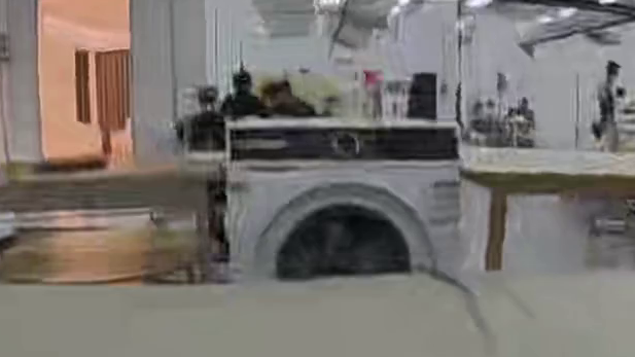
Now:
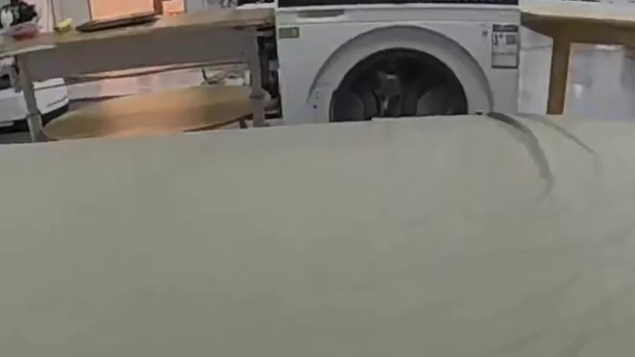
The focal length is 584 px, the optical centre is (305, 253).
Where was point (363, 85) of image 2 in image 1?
[310, 236]
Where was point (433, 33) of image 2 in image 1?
[378, 189]
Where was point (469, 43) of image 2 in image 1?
[411, 199]
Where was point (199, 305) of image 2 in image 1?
out of view
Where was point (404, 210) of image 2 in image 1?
out of view
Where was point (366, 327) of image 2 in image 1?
out of view
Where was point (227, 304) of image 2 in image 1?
out of view
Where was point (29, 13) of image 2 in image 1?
out of view
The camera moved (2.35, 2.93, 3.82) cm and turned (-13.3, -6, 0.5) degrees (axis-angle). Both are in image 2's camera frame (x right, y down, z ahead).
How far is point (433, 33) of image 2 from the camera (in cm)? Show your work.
Match in image 1: (378, 189)
Lens distortion: too large to triangulate
Depth ≈ 128.5 cm
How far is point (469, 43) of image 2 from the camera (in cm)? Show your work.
Match in image 1: (411, 199)
Lens distortion: too large to triangulate
Depth ≈ 128.9 cm
